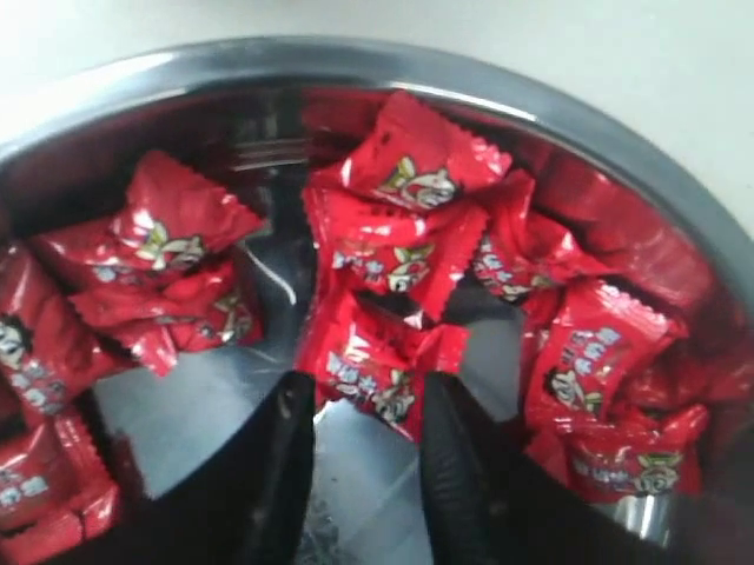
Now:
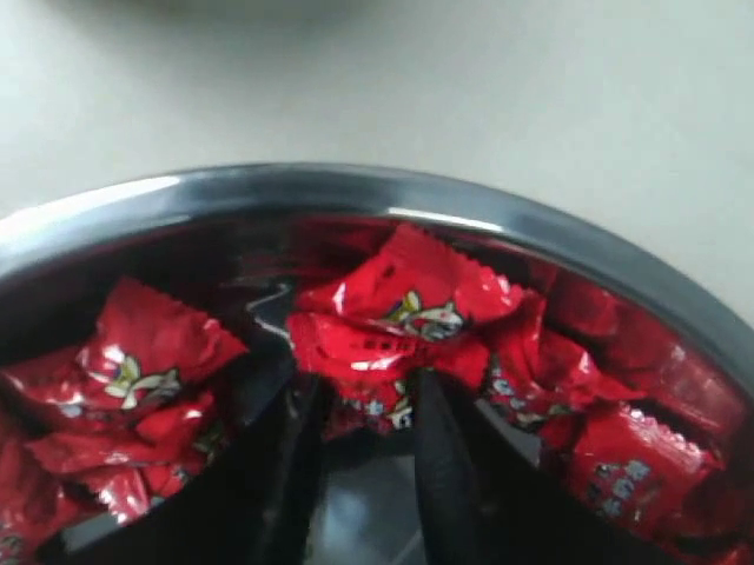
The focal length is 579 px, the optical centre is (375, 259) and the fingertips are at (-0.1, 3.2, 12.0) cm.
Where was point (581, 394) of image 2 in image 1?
[562, 269]
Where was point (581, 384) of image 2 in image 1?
[563, 260]
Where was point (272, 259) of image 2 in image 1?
[285, 140]
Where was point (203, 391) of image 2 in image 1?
[222, 262]
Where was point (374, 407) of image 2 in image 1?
[375, 266]
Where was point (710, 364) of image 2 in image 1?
[684, 241]
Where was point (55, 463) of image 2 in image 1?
[95, 316]
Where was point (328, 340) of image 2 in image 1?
[336, 209]
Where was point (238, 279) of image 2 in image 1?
[253, 161]
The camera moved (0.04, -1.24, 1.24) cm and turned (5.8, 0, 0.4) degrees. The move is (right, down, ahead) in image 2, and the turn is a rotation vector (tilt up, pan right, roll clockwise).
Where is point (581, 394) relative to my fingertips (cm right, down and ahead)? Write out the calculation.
Match in image 1: (562, 269)
Lens distortion: small
Corrected for the turn = (562, 269) rotated by (-5.8, 0, -0.4) degrees = (564, 327)
Disparity in y = 327 - 394 = -67 px
Pixels from centre = 327 - 259 = 68 px
Depth = (focal length × move down - pixels from centre × move ahead) / disparity = (579 × (-1.24) - 68 × 1.24) / (-67) = (-717.96 - 84.32) / (-67) = -802.28 / (-67) = 12.0 cm
Right of the camera = (x - centre x) × depth / focal length = (581 - 375) × 12.0 / 579 = 4.3 cm
Down from the camera = (y - centre y) × depth / focal length = (394 - 259) × 12.0 / 579 = 2.8 cm
Offset = (right, down, depth) - fingertips = (4.3, 2.8, 12.0) - (-0.1, 3.2, 12.0) = (4.4, -0.4, 0.0) cm
Between the fingers? maybe
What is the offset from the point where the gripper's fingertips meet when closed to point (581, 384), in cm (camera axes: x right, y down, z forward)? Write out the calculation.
Match in image 1: (563, 260)
Lens distortion: small
Corrected for the turn = (563, 260) rotated by (-5.8, 0, -0.4) degrees = (564, 317)
Disparity in y = 317 - 384 = -67 px
Pixels from centre = 317 - 259 = 58 px
Depth = (focal length × move down - pixels from centre × move ahead) / disparity = (579 × (-1.24) - 58 × 1.24) / (-67) = (-717.96 - 71.92) / (-67) = -789.88 / (-67) = 11.8 cm
Right of the camera = (x - centre x) × depth / focal length = (581 - 375) × 11.8 / 579 = 4.2 cm
Down from the camera = (y - centre y) × depth / focal length = (384 - 259) × 11.8 / 579 = 2.5 cm
Offset = (right, down, depth) - fingertips = (4.2, 2.5, 11.8) - (-0.1, 3.2, 12.0) = (4.3, -0.7, -0.2) cm
Between the fingers? maybe
